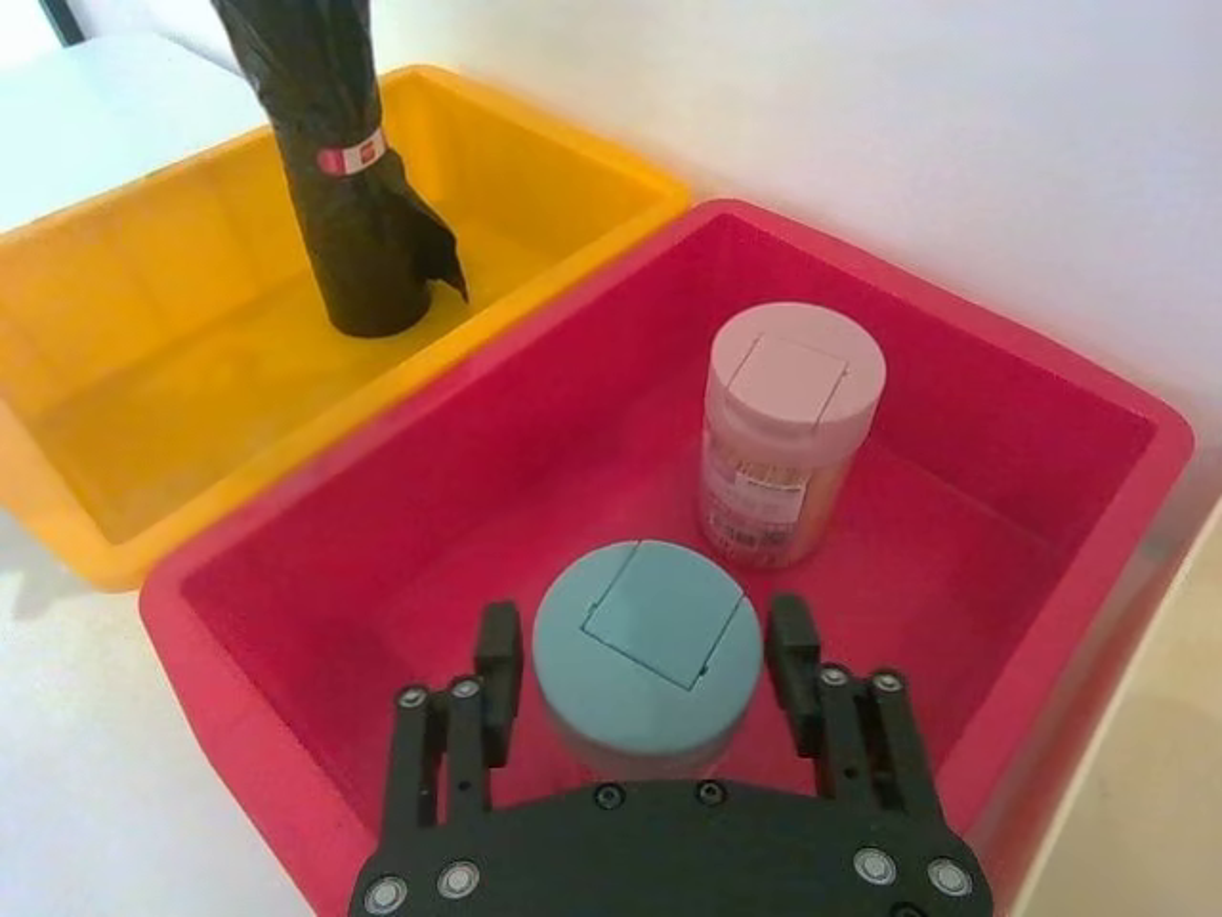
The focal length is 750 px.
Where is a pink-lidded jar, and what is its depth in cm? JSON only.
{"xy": [787, 430], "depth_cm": 20.2}
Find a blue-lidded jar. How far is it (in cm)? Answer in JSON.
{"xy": [642, 650], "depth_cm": 15.6}
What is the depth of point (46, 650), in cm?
25.0
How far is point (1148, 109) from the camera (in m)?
0.204
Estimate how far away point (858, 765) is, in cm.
13.2
